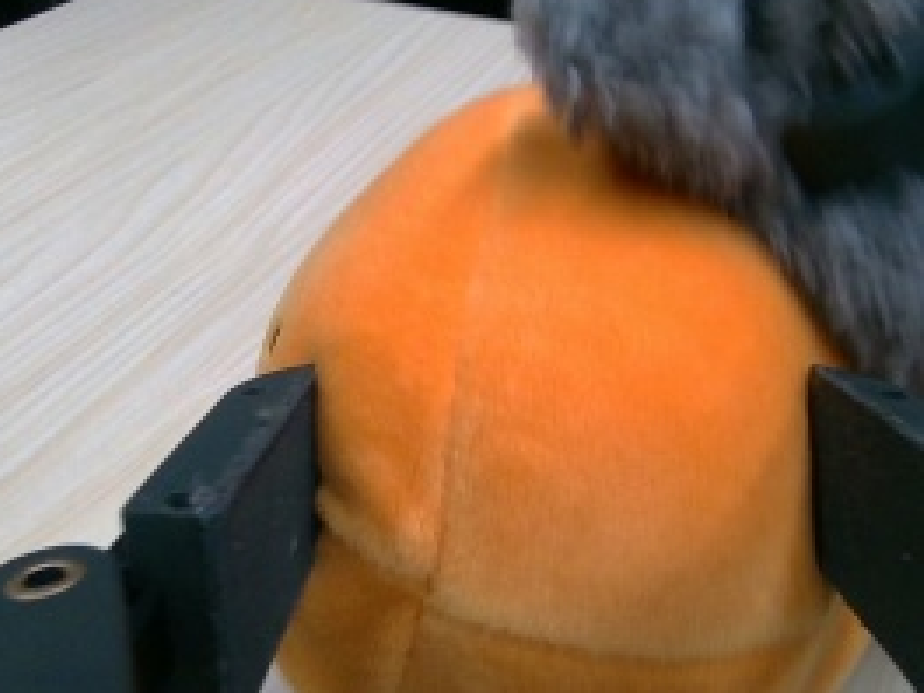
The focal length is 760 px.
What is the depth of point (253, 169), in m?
0.34
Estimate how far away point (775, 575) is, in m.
0.09
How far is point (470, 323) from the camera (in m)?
0.09
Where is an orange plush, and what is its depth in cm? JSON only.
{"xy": [572, 624], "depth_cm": 8.0}
